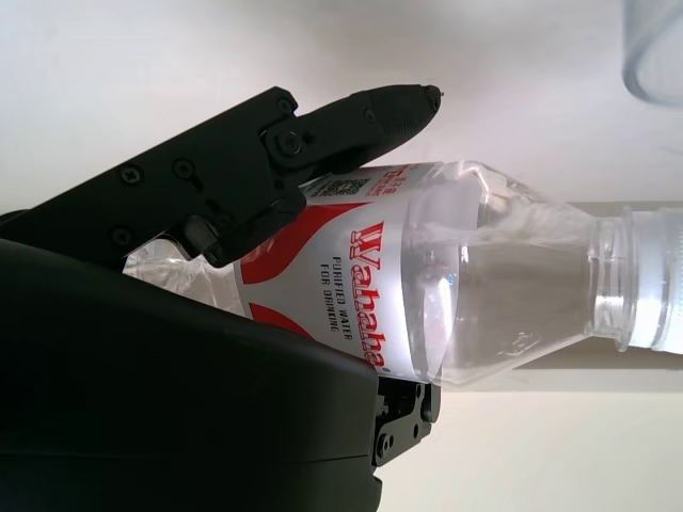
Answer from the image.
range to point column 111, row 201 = 6.8cm
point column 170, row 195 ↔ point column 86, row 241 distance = 1.5cm
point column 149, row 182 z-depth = 7.1cm
